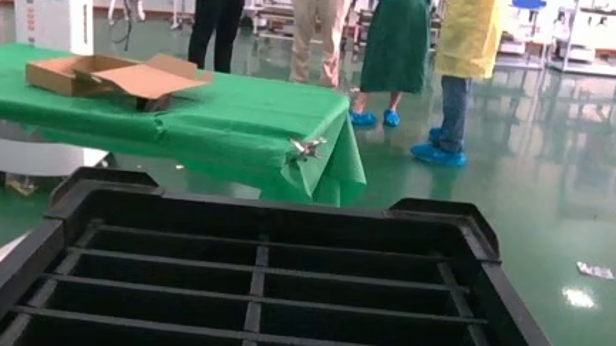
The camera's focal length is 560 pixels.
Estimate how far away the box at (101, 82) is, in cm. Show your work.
Physical size ≈ 43.0 cm
Edges: (30, 82), (208, 82)
Apparent size = 208 - 30 = 178 px
Distance = focal length * physical size / apparent size = 560 * 43.0 / 178 = 135.3 cm
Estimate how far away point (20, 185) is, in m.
2.383
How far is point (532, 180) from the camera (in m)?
3.125
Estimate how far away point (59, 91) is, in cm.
130.6
